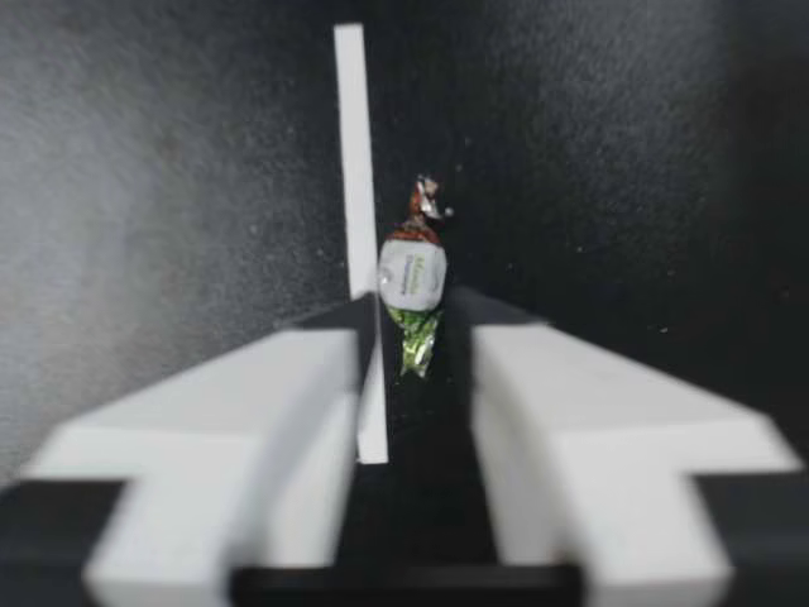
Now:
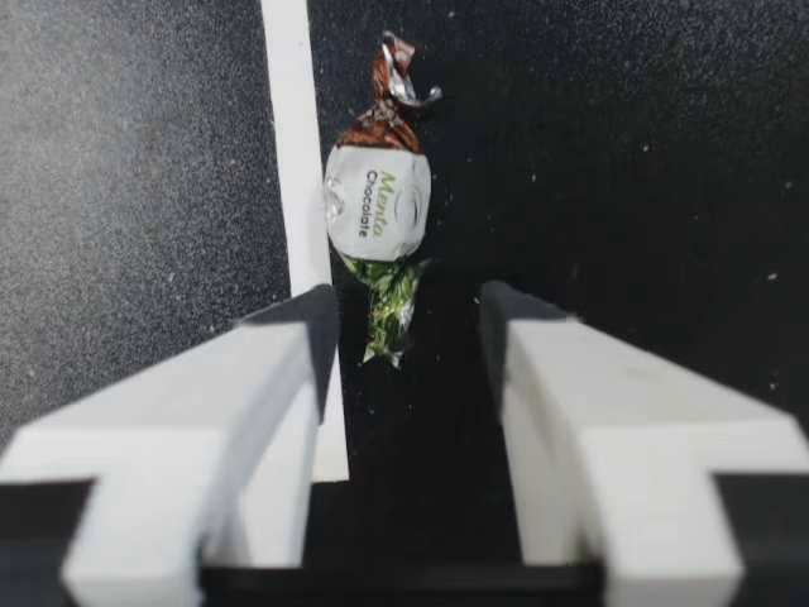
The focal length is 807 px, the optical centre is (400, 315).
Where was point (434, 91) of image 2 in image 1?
[448, 211]
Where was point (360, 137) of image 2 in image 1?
[403, 235]
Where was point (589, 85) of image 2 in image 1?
[544, 210]
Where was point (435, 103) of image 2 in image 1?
[448, 218]
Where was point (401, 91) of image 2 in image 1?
[428, 209]
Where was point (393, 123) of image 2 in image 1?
[423, 229]
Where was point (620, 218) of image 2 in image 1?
[566, 292]
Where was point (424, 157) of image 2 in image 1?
[442, 248]
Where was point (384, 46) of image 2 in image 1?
[419, 183]
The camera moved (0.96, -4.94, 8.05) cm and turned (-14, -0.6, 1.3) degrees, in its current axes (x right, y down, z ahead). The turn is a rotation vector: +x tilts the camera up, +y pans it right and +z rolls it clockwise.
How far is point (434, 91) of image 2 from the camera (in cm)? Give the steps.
Same point in image 1: (448, 211)
Lens distortion: small
Corrected for the turn = (448, 211) rotated by (14, 0.6, -1.3) degrees = (455, -2)
Parallax in y = -2 - 91 = -93 px
Pixels from centre = -2 - 315 = -317 px
Depth = (focal length * move down - pixels from centre * move ahead) / parallax = (807 * (-4.94) - (-317) * 8.05) / (-93) = (-3986.58 - (-2551.85)) / (-93) = -1434.73 / (-93) = 15.4 cm
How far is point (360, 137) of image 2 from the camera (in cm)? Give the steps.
Same point in image 1: (403, 235)
Lens distortion: small
Corrected for the turn = (403, 235) rotated by (14, 0.6, -1.3) degrees = (408, 27)
Parallax in y = 27 - 137 = -110 px
Pixels from centre = 27 - 315 = -288 px
Depth = (focal length * move down - pixels from centre * move ahead) / parallax = (807 * (-4.94) - (-288) * 8.05) / (-110) = (-3986.58 - (-2318.4)) / (-110) = -1668.18 / (-110) = 15.2 cm
